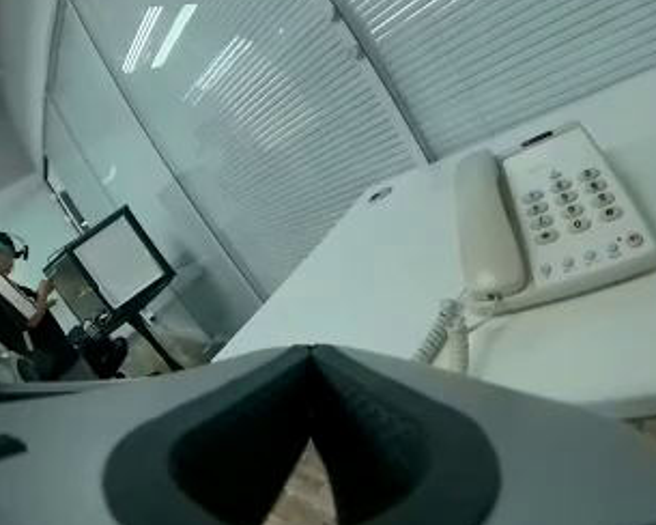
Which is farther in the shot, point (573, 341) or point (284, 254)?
point (284, 254)

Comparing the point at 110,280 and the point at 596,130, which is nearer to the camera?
the point at 596,130

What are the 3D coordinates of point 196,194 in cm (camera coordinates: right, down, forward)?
(-61.0, -29.7, 141.6)

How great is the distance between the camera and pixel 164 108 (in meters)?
1.156

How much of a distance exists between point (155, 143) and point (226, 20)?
80.3 cm

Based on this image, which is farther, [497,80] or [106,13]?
[106,13]

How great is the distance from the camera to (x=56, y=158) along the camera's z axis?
246.6 centimetres

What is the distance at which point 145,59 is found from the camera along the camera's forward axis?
3.371ft

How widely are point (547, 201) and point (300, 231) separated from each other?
96.4 cm

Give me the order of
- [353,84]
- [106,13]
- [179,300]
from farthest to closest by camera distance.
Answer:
1. [179,300]
2. [106,13]
3. [353,84]

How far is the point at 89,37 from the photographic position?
110.8cm

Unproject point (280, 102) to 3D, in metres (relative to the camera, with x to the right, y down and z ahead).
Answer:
(-0.139, -0.466, 0.866)

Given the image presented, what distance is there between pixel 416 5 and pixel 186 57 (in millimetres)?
815

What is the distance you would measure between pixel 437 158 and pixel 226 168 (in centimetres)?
80.0

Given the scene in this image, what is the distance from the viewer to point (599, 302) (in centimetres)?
23.0

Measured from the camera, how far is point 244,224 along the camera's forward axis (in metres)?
1.360

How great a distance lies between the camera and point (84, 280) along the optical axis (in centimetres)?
153.6

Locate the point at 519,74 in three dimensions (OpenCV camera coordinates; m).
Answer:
(0.410, -0.368, 0.549)

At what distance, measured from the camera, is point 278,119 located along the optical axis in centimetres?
91.1

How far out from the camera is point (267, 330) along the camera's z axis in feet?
1.695

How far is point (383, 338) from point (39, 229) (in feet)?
15.092

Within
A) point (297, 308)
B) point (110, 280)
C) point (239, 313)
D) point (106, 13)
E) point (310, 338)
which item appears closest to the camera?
point (310, 338)

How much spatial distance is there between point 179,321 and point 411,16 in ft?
9.867
